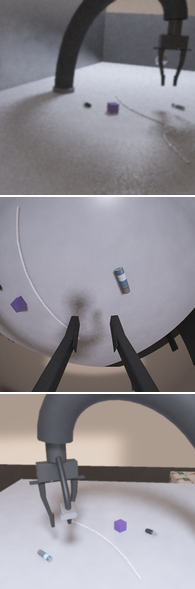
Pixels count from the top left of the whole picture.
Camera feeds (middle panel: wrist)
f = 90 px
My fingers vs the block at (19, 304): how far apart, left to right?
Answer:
7.3 inches to the left
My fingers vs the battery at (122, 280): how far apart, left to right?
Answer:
1.9 inches to the right
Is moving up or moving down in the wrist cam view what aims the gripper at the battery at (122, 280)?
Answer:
up
